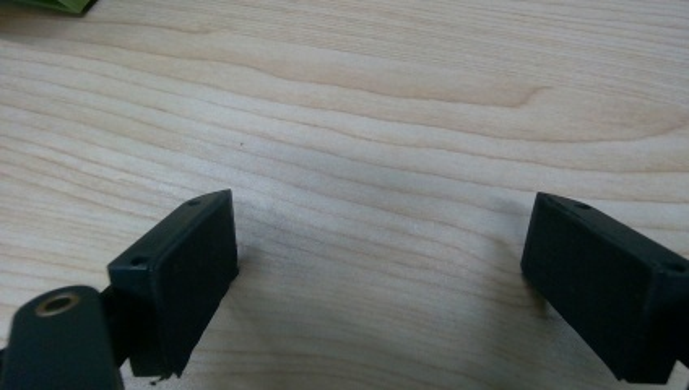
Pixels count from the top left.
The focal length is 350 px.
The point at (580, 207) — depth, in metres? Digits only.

0.079

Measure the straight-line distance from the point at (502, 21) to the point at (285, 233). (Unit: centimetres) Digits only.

12.7

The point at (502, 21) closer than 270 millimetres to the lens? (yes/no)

yes

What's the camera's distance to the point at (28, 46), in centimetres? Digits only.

14.2

